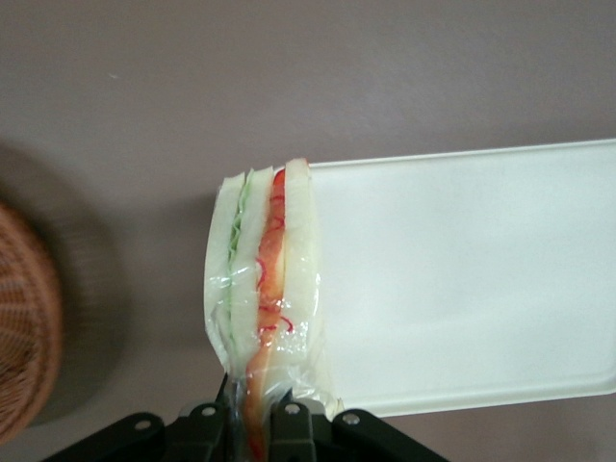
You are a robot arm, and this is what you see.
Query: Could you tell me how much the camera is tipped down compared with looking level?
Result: 78°
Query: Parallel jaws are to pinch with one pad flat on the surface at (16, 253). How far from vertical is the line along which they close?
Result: 6°
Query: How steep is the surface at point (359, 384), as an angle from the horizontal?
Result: 0°
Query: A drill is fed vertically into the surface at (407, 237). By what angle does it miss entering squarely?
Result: 0°
